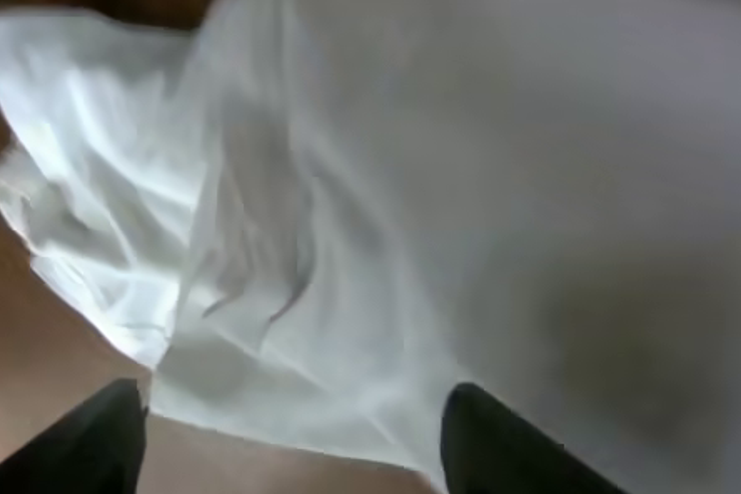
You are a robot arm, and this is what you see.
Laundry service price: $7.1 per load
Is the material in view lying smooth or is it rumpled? It is rumpled, with creases and folds, especially on the left.
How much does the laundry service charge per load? $7.1 per load
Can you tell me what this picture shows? A pale, wrinkled, cloth-like material lies over a brownish surface, with two dark gripper fingers at the bottom edge.
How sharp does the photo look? Rather blurry and soft
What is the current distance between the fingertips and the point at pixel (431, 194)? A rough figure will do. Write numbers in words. nine centimetres
